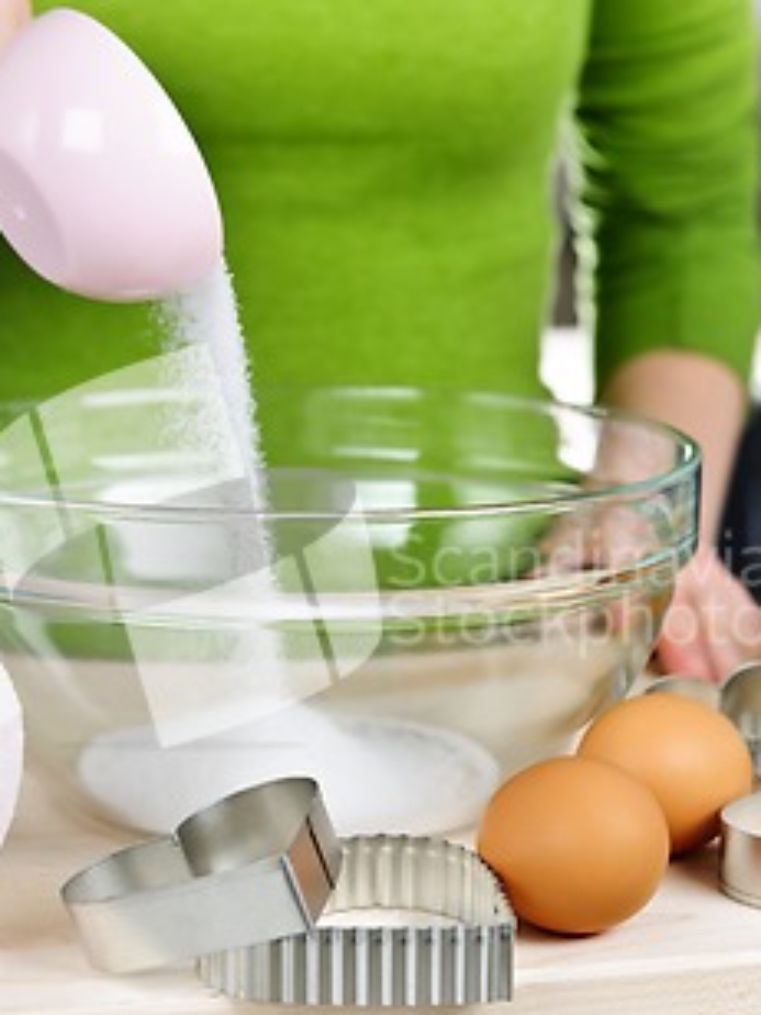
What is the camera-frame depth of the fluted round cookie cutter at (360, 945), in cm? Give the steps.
Edge pixels: (197, 962), (515, 960)
Physical size parallel to the image plane ≈ 7.8 cm
Size in the image = √((515 - 197)² + (962 - 960)²) = 318 px
Focal length ≈ 3480 px
Depth = focal length · physical size / size in the image = 3480 · 7.8 / 318 = 85.4 cm
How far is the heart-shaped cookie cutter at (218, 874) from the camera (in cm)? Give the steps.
Edge pixels: (78, 934), (337, 832)
Physical size parallel to the image plane ≈ 6.9 cm
Size in the image = √((337 - 78)² + (934 - 832)²) = 278 px
Depth = focal length · physical size / size in the image = 3480 · 6.9 / 278 = 86.4 cm
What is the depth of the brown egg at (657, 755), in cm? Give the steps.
Edge pixels: (603, 714), (717, 831)
Physical size parallel to the image plane ≈ 4.5 cm
Size in the image = √((717 - 603)² + (831 - 714)²) = 163 px
Depth = focal length · physical size / size in the image = 3480 · 4.5 / 163 = 96.1 cm
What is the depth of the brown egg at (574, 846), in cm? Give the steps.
Edge pixels: (477, 846), (671, 846)
Physical size parallel to the image plane ≈ 4.9 cm
Size in the image = 671 - 477 = 194 px
Depth = focal length · physical size / size in the image = 3480 · 4.9 / 194 = 87.9 cm
